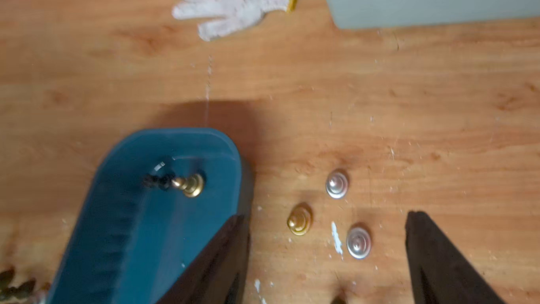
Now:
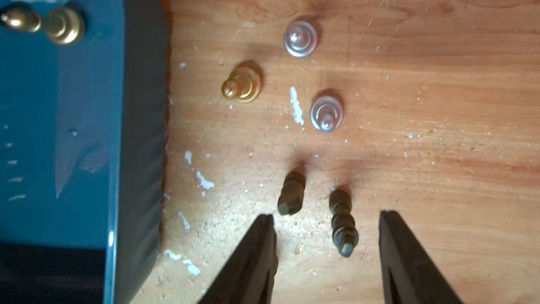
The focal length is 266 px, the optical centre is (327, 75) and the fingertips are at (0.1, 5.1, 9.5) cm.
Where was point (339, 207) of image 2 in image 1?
out of view
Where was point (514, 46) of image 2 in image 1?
[493, 180]
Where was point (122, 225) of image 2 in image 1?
out of view
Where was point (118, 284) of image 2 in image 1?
out of view
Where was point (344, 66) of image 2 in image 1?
[369, 203]
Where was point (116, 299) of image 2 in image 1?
out of view
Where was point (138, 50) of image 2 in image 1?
[243, 196]
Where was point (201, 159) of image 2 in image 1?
[266, 287]
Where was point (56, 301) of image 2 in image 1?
out of view
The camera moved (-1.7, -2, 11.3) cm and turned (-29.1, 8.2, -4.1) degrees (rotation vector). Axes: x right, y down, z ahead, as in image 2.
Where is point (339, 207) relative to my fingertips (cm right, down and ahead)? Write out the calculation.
Match in image 1: out of view, so can't triangulate
Depth: about 19.2 cm
Right of the camera: about 0.9 cm
Down from the camera: about 8.9 cm
From the fingertips = (right, down, depth) - fingertips = (0.9, 8.9, 19.2) - (0.1, 5.1, 9.5) = (0.8, 3.8, 9.7) cm
Between the fingers? no
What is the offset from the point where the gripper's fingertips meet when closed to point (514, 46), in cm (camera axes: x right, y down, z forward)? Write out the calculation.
Match in image 1: (493, 180)
Lens distortion: small
With the camera's turn undone = (493, 180) rotated by (29.1, -8.2, 4.1) degrees = (433, 46)
Parallax in x = 433 - 514 = -81 px
Pixels from centre = 433 - 327 = 106 px
Depth = (focal length * move right - pixels from centre * move ahead) / parallax = (266 * (-1.7) - 106 * 11.3) / (-81) = (-452.2 - 1197.8) / (-81) = -1650 / (-81) = 20.4 cm
Right of the camera = (x - centre x) * depth / focal length = (514 - 327) * 20.4 / 266 = 14.3 cm
Down from the camera = (y - centre y) * depth / focal length = (46 - 75) * 20.4 / 266 = -2.2 cm
From the fingertips = (right, down, depth) - fingertips = (14.3, -2.2, 20.4) - (0.1, 5.1, 9.5) = (14.2, -7.3, 10.9) cm
Between the fingers? no
